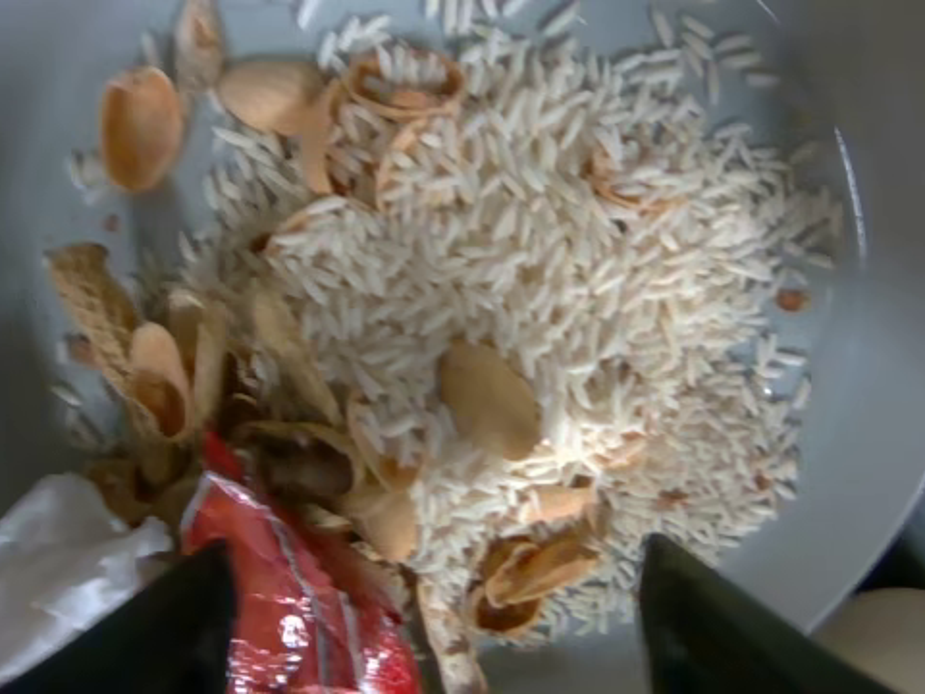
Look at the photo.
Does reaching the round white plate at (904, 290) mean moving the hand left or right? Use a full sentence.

To bring the tool in line with the round white plate at (904, 290), nudge it right.

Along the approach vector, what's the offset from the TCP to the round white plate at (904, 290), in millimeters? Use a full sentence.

The forward distance from the fingertips along the gripper's pointing direction to the round white plate at (904, 290) is 36 millimeters.

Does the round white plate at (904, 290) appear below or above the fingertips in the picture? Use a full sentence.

The round white plate at (904, 290) appears above the fingertips in the picture.

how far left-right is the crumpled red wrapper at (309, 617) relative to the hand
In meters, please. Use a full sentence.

The side-to-side move that centers the gripper on the crumpled red wrapper at (309, 617) is 0.020 meters to the left.

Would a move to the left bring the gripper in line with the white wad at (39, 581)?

Yes

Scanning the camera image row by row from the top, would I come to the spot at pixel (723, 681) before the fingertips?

No.

